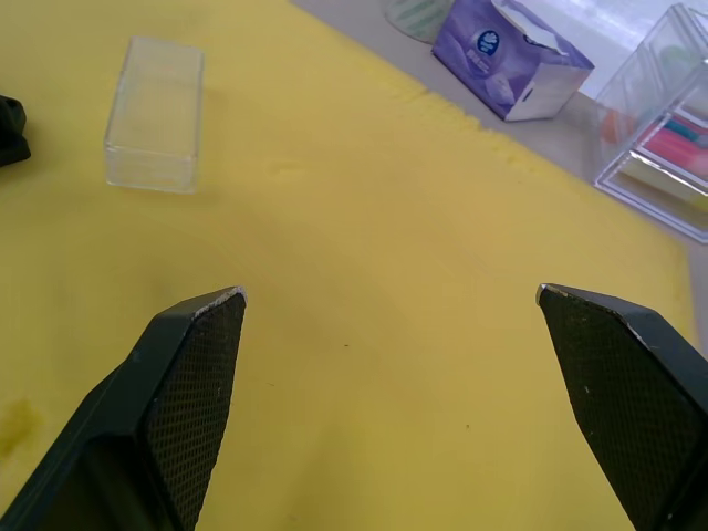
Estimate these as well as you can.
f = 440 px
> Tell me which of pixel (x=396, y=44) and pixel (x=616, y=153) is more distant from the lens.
Between pixel (x=396, y=44) and pixel (x=616, y=153), the greater distance from the camera belongs to pixel (x=396, y=44).
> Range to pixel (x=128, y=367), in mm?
The z-distance from the camera to pixel (x=128, y=367) is 63 millimeters.
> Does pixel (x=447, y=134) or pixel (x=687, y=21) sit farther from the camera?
Comparing pixel (x=447, y=134) with pixel (x=687, y=21), the object at greater depth is pixel (x=687, y=21).
